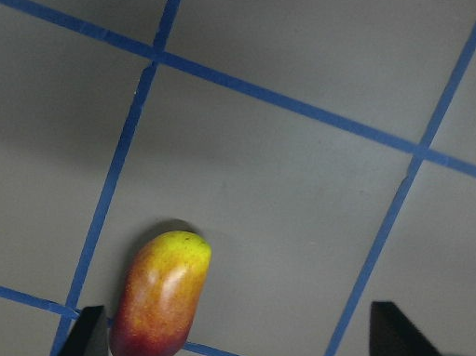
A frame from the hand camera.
**Question:** How should I move, left or right, to get my gripper in line with the mango?
**Answer:** The mango? left.

**Question:** Looking down the gripper's axis, how far ahead of the tips is the mango?
**Answer:** 6.1 inches along the approach axis.

